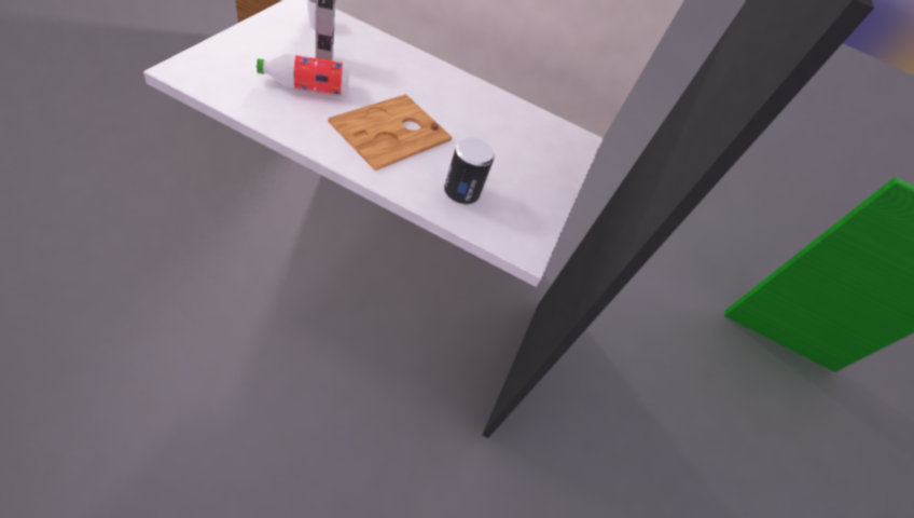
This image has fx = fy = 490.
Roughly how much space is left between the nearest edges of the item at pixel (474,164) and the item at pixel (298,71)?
0.295 metres.
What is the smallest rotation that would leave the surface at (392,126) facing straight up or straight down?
1°.
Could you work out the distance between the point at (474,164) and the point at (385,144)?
0.232 metres.
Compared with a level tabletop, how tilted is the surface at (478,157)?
2°.
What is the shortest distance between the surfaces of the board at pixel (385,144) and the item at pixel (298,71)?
0.042 metres.
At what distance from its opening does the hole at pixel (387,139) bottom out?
0.008 metres.
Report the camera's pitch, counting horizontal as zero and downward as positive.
50°.
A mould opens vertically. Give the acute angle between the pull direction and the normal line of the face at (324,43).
90°.
